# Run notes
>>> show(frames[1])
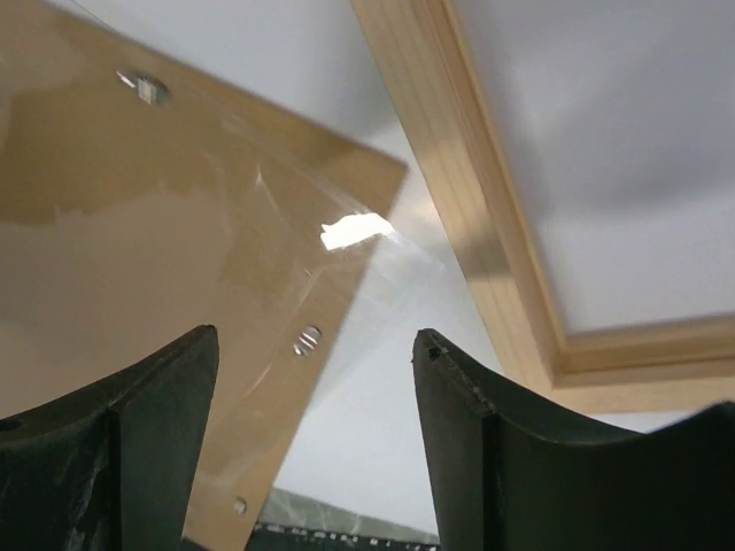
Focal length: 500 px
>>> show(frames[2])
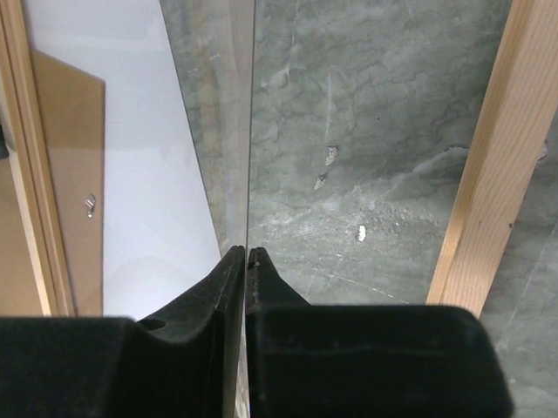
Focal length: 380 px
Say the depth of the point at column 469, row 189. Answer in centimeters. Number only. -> 14.1
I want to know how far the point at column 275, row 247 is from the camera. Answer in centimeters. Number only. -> 21.4
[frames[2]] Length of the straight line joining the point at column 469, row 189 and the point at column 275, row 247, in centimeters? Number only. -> 10.7
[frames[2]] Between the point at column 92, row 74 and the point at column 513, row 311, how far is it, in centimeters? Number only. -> 27.1
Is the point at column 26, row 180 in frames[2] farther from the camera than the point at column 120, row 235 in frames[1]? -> yes
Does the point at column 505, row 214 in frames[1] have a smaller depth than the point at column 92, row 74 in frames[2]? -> yes
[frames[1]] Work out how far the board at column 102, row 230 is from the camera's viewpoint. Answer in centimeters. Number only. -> 23.8
